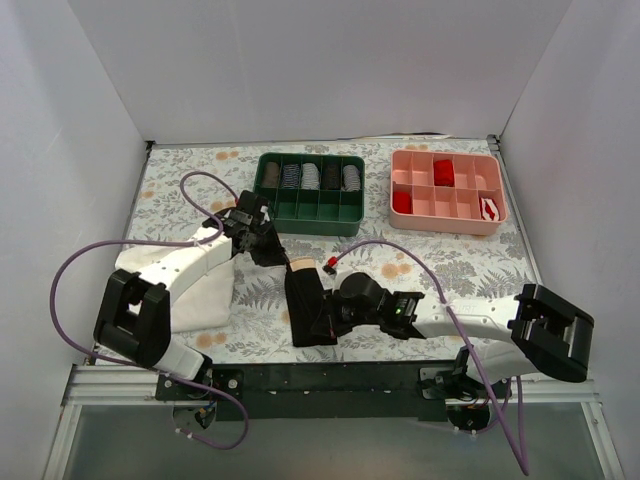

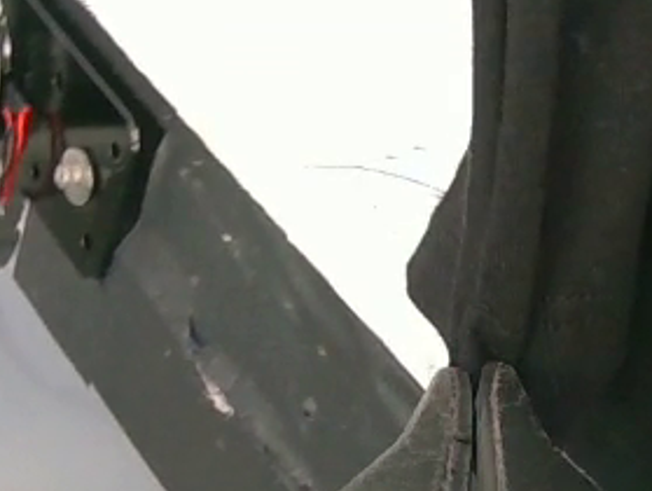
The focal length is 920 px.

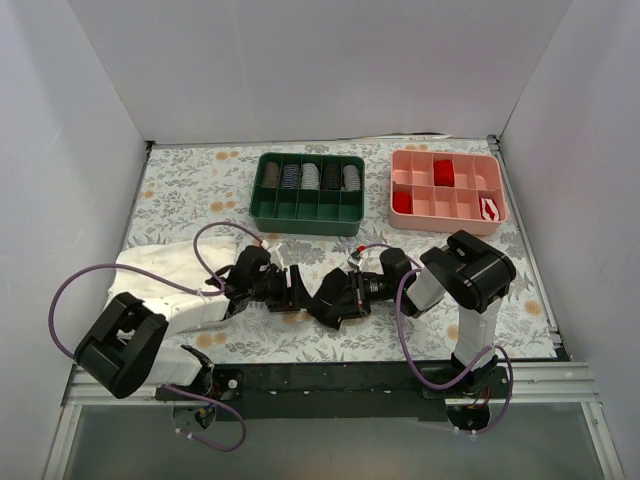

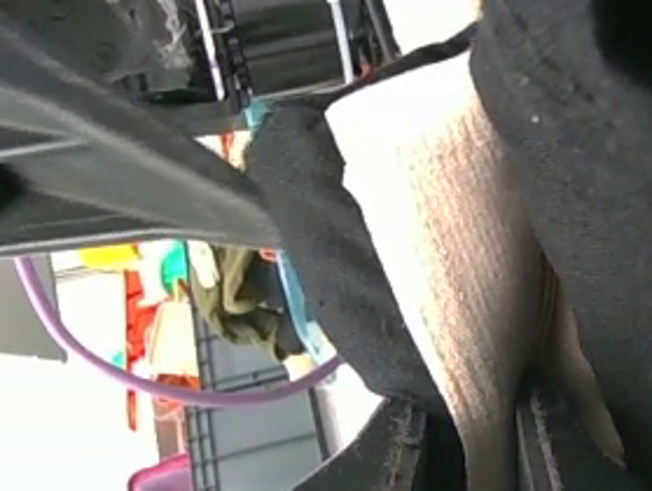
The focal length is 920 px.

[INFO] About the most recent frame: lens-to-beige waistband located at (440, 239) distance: 12.6 centimetres.
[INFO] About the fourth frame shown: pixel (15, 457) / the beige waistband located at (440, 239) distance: 332.3 centimetres.
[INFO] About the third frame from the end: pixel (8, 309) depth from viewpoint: 40.8 centimetres.
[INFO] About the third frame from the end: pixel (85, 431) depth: 37.4 centimetres.
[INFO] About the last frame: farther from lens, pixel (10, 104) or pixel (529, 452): Pixel (10, 104).
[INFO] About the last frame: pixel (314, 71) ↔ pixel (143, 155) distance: 30.0 centimetres.
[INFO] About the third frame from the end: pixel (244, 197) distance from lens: 28.0 centimetres.
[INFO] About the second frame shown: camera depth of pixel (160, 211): 31.6 centimetres.
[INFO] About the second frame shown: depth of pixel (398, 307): 23.7 centimetres.
